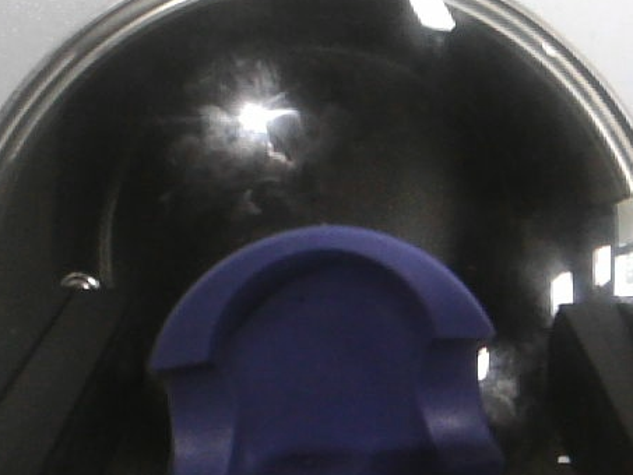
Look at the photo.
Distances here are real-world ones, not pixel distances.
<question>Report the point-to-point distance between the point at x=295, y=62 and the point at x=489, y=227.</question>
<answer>8.7 cm.</answer>
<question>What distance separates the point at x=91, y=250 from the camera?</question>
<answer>23.1 cm.</answer>
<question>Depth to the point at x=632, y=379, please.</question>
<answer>9.1 cm.</answer>
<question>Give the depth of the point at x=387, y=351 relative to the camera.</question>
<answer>10.9 cm.</answer>
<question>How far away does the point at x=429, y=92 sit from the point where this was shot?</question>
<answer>23.1 cm.</answer>
